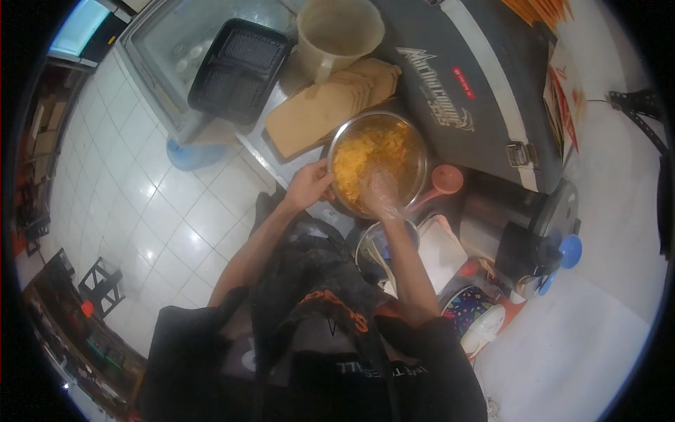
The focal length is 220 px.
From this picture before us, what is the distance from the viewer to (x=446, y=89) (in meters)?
0.326

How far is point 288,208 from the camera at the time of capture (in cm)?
39.8

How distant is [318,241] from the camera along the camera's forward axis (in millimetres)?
505

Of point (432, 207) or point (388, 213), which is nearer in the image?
point (388, 213)

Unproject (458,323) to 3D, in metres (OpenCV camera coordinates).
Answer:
(0.454, 0.462, 0.669)

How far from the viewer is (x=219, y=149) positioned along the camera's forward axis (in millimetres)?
993

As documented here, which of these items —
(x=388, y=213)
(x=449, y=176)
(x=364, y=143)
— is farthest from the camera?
(x=449, y=176)

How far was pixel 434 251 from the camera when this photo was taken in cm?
67.9

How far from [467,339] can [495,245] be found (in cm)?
40.6

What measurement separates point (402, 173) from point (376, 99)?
0.232 m

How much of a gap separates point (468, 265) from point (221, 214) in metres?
1.379

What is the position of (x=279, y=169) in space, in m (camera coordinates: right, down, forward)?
(-0.151, -0.086, 0.495)

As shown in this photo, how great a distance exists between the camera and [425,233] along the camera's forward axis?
0.652 metres

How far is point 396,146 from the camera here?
53.5 centimetres

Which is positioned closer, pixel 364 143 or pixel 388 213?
pixel 388 213

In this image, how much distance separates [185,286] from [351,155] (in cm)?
155.5

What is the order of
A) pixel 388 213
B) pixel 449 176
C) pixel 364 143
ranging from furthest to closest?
pixel 449 176 > pixel 364 143 > pixel 388 213

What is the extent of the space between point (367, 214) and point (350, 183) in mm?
98

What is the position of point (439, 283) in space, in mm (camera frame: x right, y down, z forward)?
(362, 296, 725)

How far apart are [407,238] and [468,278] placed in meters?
0.597

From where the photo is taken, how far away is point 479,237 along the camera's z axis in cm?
55.2

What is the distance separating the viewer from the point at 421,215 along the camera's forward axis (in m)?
0.625
